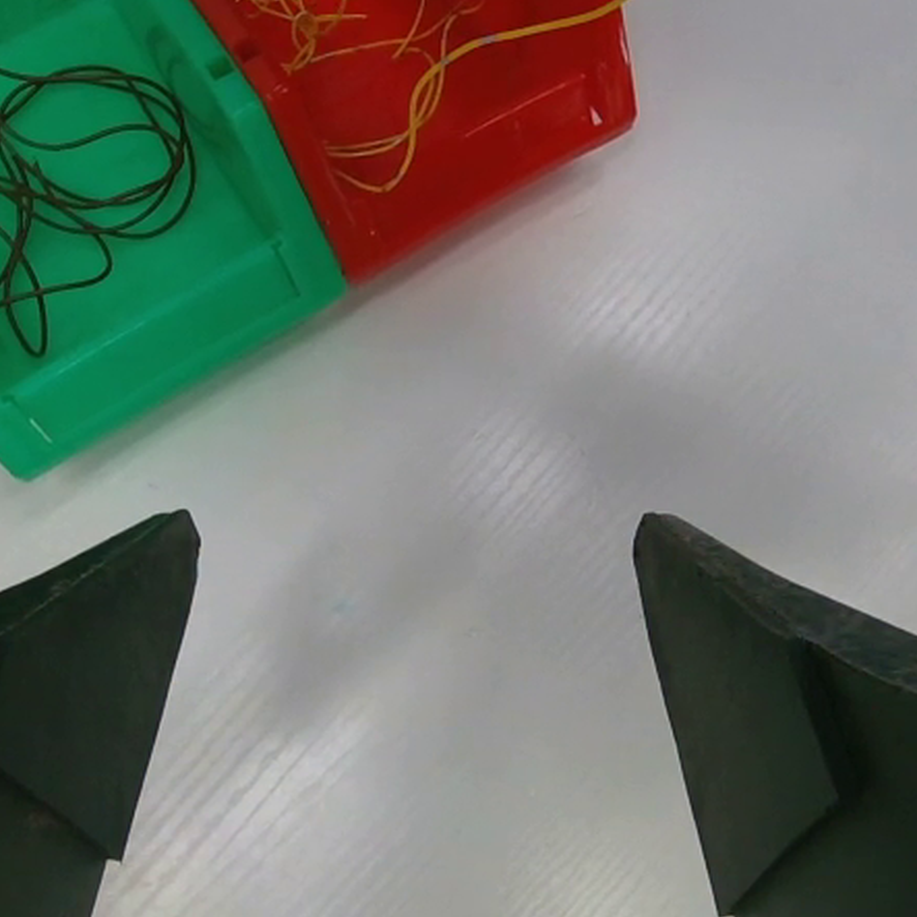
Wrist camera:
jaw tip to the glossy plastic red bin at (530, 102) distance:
178 mm
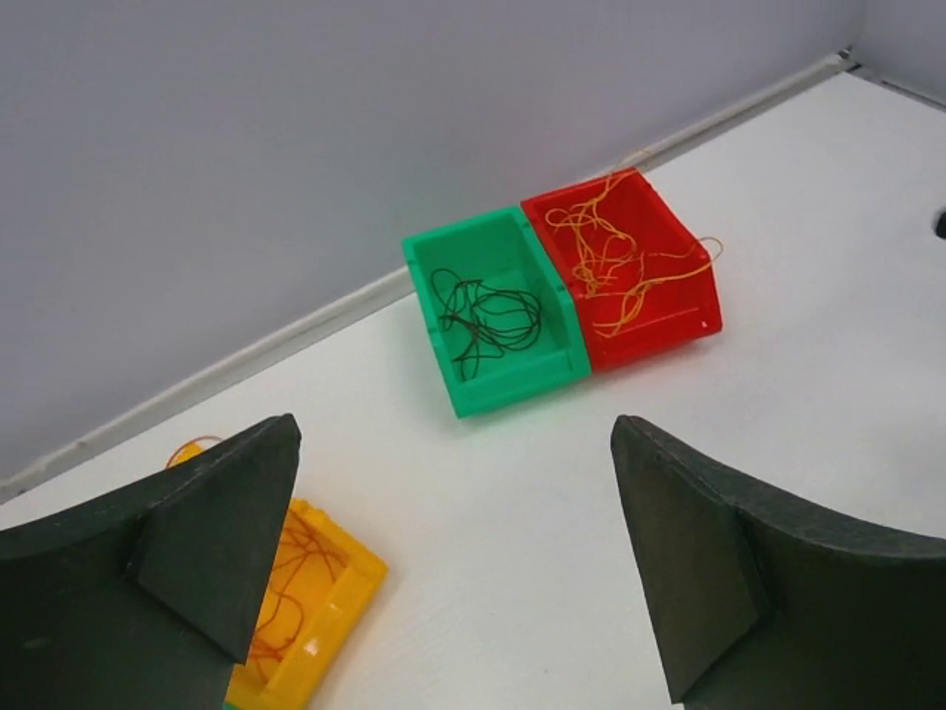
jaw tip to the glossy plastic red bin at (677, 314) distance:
388 mm
